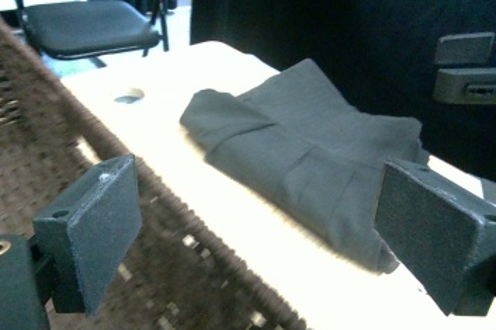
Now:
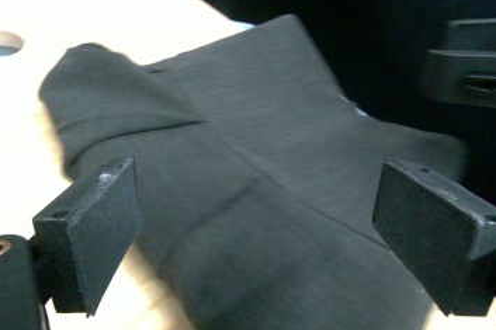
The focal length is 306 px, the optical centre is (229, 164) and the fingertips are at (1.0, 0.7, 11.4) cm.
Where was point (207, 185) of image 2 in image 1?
[288, 152]
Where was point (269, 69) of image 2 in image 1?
[302, 92]
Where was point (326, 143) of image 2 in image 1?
[342, 130]
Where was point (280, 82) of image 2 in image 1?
[309, 99]
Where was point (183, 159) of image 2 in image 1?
[271, 142]
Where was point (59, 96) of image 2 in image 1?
[197, 118]
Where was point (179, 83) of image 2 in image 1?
[258, 105]
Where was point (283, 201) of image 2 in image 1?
[326, 157]
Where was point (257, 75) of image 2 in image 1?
[296, 96]
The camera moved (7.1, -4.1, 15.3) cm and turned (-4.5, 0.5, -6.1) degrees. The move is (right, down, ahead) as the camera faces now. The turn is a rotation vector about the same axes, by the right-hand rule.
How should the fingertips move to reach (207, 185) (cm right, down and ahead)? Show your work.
Match in image 1: (288, 152)
Lens distortion: small
With the camera's turn undone = (288, 152) rotated by (4.5, -0.5, 6.1) degrees = (288, 134)
Parallax in x = 288 - 207 = 81 px
Pixels from centre = 288 - 229 = 59 px
Depth = (focal length × move right - pixels from centre × move ahead) / parallax = (306 × 7.1 - 59 × 15.3) / 81 = (2172.6 - 902.7) / 81 = 1269.9 / 81 = 15.7 cm
Right of the camera = (x - centre x) × depth / focal length = (207 - 229) × 15.7 / 306 = -1.1 cm
Down from the camera = (y - centre y) × depth / focal length = (185 - 164) × 15.7 / 306 = 1.1 cm
Offset = (right, down, depth) - fingertips = (-1.1, 1.1, 15.7) - (1.0, 0.7, 11.4) = (-2.1, 0.4, 4.3) cm
Would closing now pinch that exact spot? no
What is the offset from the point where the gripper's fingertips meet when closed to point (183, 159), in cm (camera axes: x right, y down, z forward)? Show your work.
Match in image 1: (271, 142)
Lens distortion: small
With the camera's turn undone = (271, 142) rotated by (4.5, -0.5, 6.1) degrees = (272, 122)
Parallax in x = 272 - 183 = 89 px
Pixels from centre = 272 - 229 = 43 px
Depth = (focal length × move right - pixels from centre × move ahead) / parallax = (306 × 7.1 - 43 × 15.3) / 89 = (2172.6 - 657.9) / 89 = 1514.7 / 89 = 17.0 cm
Right of the camera = (x - centre x) × depth / focal length = (183 - 229) × 17.0 / 306 = -2.6 cm
Down from the camera = (y - centre y) × depth / focal length = (159 - 164) × 17.0 / 306 = -0.3 cm
Offset = (right, down, depth) - fingertips = (-2.6, -0.3, 17.0) - (1.0, 0.7, 11.4) = (-3.6, -1.0, 5.6) cm
Would closing now pinch that exact spot? no
